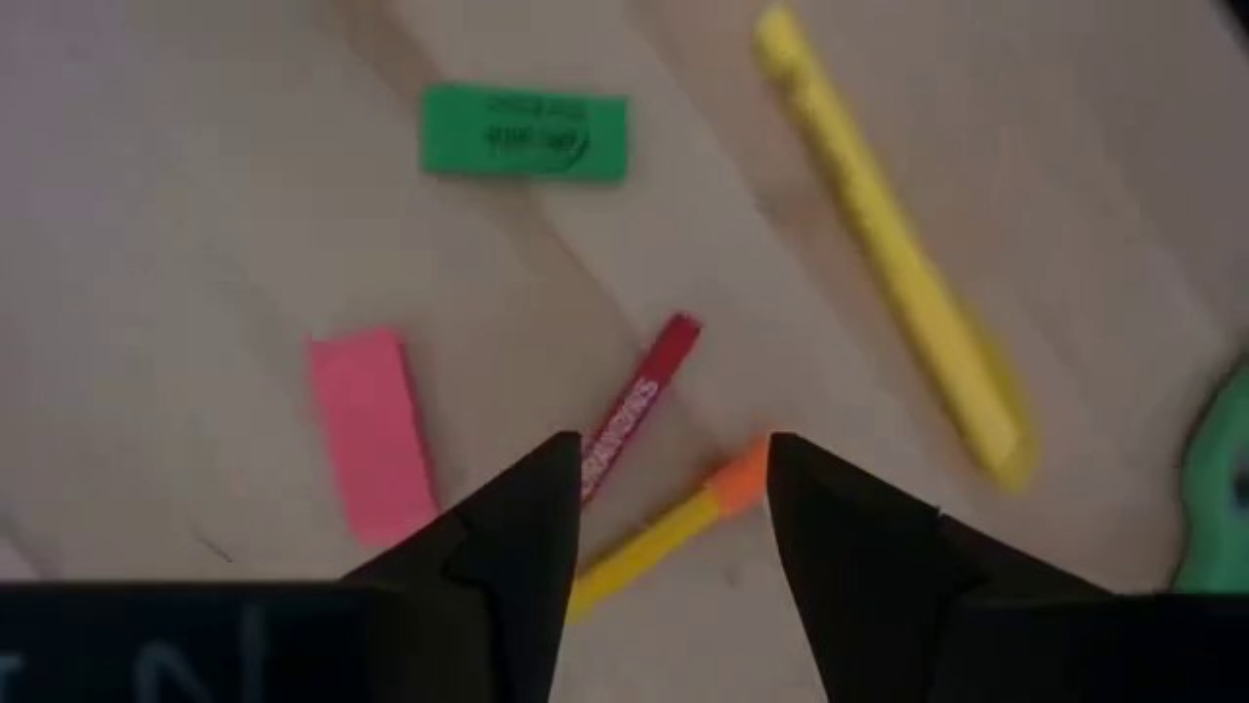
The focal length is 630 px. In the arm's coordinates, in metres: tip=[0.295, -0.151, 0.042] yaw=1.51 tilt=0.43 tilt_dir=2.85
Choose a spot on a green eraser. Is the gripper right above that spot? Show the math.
Green eraser: pixel (496, 129)
Spot straight below the gripper: (650, 447)
Error right in the picture ≈ -0.038 m
Error up in the picture ≈ 0.074 m
Picture right, in the arm's axes = (cos(yaw), sin(yaw)) = (cos(1.51), sin(1.51)) = (0.061, 0.998)
Picture up, in the arm's axes = (-sin(yaw), cos(yaw)) = (-0.998, 0.061)
Move = error right × picture right + error up × picture up = -0.038 × (0.061, 0.998) + 0.074 × (-0.998, 0.061) = (-0.076, -0.033) m
Target = tip + move = (0.295, -0.151) + (-0.076, -0.033) = (0.219, -0.184) m
Length of the move = √((-0.076)² + (-0.033)²) = 0.083 m
Lined up (within 0.02 m)? 0.083 ≥ 0.02, so no
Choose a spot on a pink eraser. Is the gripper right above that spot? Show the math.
Pink eraser: pixel (371, 418)
Spot straight below the gripper: (650, 447)
Error right in the picture ≈ -0.065 m
Error up in the picture ≈ 0.007 m
Picture right, in the arm's axes = (cos(yaw), sin(yaw)) = (cos(1.51), sin(1.51)) = (0.061, 0.998)
Picture up, in the arm's axes = (-sin(yaw), cos(yaw)) = (-0.998, 0.061)
Move = error right × picture right + error up × picture up = -0.065 × (0.061, 0.998) + 0.007 × (-0.998, 0.061) = (-0.011, -0.064) m
Target = tip + move = (0.295, -0.151) + (-0.011, -0.064) = (0.284, -0.215) m
Length of the move = √((-0.011)² + (-0.064)²) = 0.065 m
Lined up (within 0.02 m)? 0.065 ≥ 0.02, so no
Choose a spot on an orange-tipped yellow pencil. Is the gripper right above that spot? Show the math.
Orange-tipped yellow pencil: pixel (730, 491)
Spot straight below the gripper: (650, 447)
Error right in the picture ≈ 0.019 m
Error up in the picture ≈ -0.010 m
Picture right, in the arm's axes = (cos(yaw), sin(yaw)) = (cos(1.51), sin(1.51)) = (0.061, 0.998)
Picture up, in the arm's axes = (-sin(yaw), cos(yaw)) = (-0.998, 0.061)
Move = error right × picture right + error up × picture up = 0.019 × (0.061, 0.998) + (-0.010) × (-0.998, 0.061) = (0.011, 0.018) m
Target = tip + move = (0.295, -0.151) + (0.011, 0.018) = (0.306, -0.133) m
Length of the move = √(0.011² + 0.018²) = 0.021 m
Lined up (within 0.02 m)? 0.021 ≥ 0.02, so no
